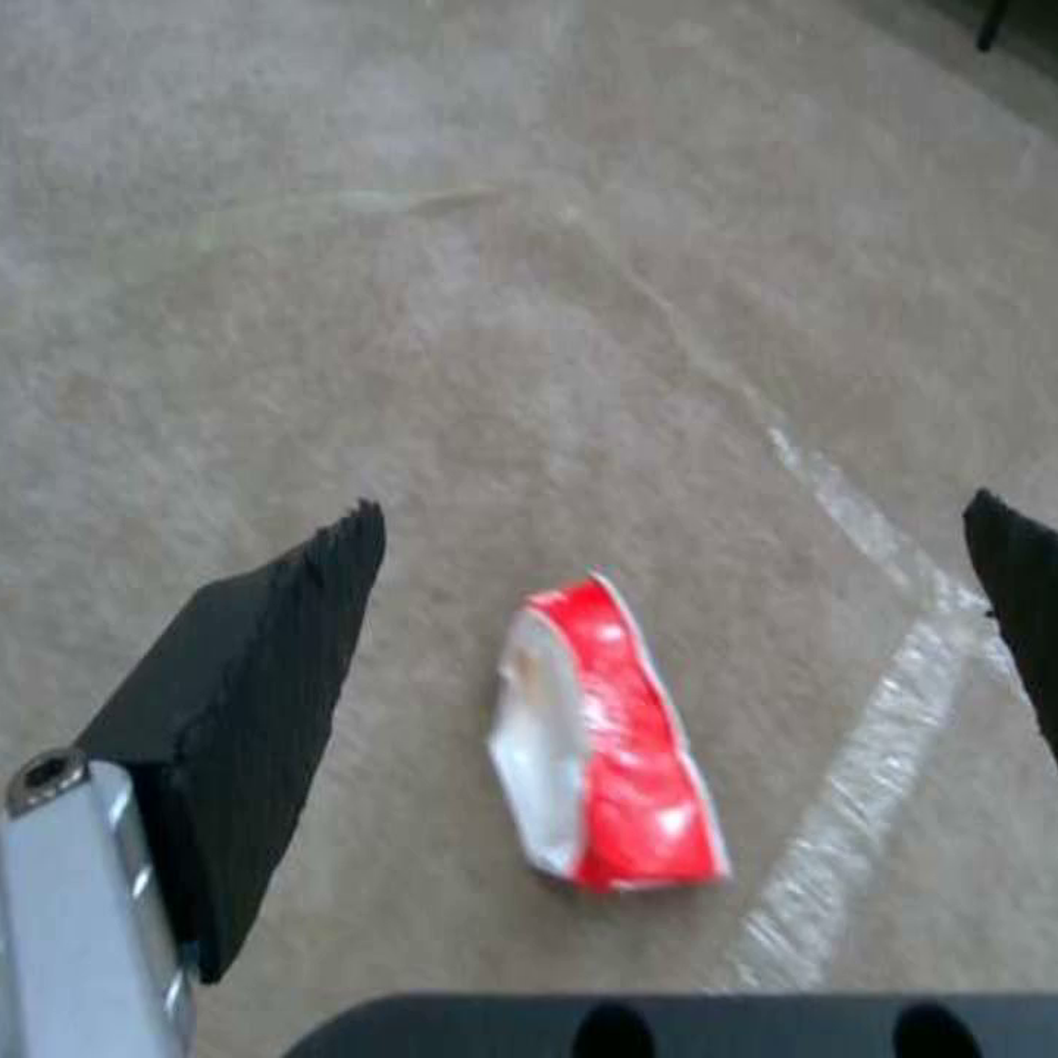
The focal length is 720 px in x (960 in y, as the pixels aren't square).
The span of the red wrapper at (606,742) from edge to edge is 0.10 m.
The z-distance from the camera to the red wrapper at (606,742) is 0.36 m.
